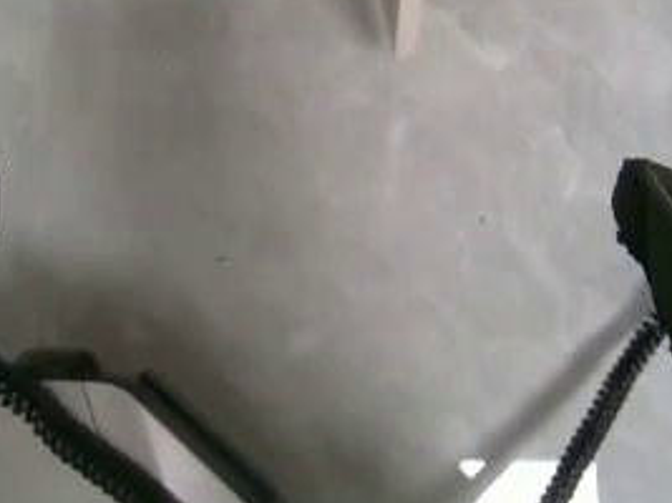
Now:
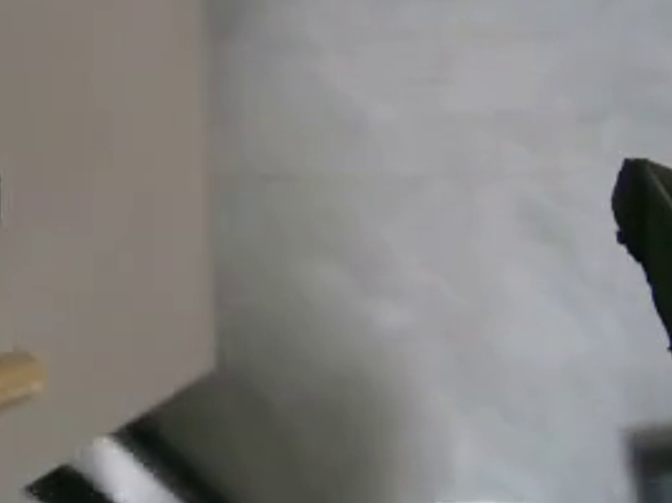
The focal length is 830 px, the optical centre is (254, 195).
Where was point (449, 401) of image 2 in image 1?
[563, 125]
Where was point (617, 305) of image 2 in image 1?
out of view
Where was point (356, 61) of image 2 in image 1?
out of view
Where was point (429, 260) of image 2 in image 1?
out of view
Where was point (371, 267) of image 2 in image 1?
[484, 7]
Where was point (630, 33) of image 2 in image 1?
out of view
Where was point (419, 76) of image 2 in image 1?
out of view
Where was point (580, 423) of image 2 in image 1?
out of view
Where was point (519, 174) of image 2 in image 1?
out of view
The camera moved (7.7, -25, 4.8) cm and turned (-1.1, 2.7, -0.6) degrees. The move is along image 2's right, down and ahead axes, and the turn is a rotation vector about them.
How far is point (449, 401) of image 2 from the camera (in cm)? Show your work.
In image 1: (563, 125)
Lens distortion: small
Corrected for the turn = (563, 125) rotated by (1.1, -2.7, 0.6) degrees = (520, 113)
Disparity in y = 113 - 401 = -288 px
Pixels from centre = 113 - 195 = -82 px
Depth = (focal length × move down - pixels from centre × move ahead) / disparity = (830 × (-25) - (-82) × 4.8) / (-288) = (-20750 - (-393.6)) / (-288) = -20356.4 / (-288) = 70.7 cm
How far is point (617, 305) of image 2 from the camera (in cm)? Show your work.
In image 1: out of view, so can't triangulate
Estimated depth ≈ 70.4 cm
